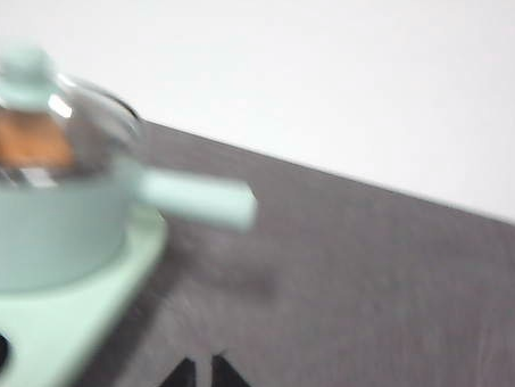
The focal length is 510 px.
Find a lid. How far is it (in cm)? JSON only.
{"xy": [24, 123], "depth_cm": 32.0}
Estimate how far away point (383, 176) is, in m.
0.70
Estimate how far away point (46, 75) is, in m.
0.32
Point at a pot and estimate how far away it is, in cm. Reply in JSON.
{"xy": [18, 174], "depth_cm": 27.2}
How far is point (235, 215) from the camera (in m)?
0.34
